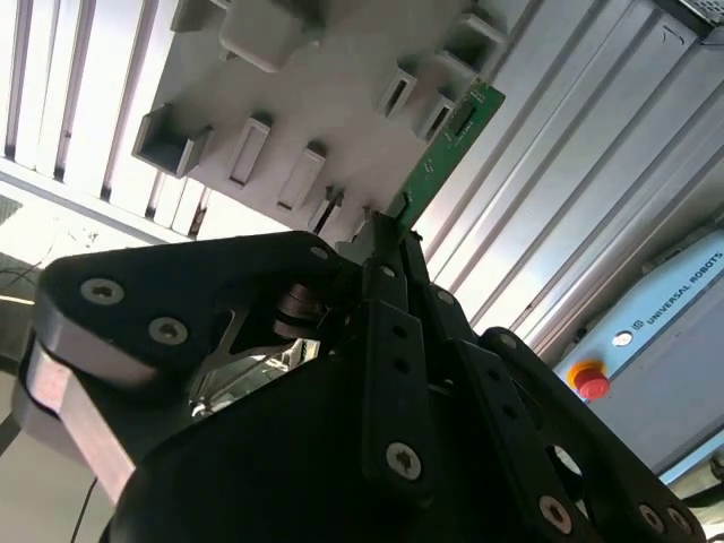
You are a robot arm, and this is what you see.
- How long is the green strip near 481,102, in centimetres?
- Somewhere around 5.5 centimetres.
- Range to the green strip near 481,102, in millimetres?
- Estimated at 149 millimetres.
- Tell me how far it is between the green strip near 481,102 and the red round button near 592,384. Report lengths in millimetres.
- It's about 347 millimetres.
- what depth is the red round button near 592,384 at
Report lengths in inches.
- Its depth is about 15.9 inches.
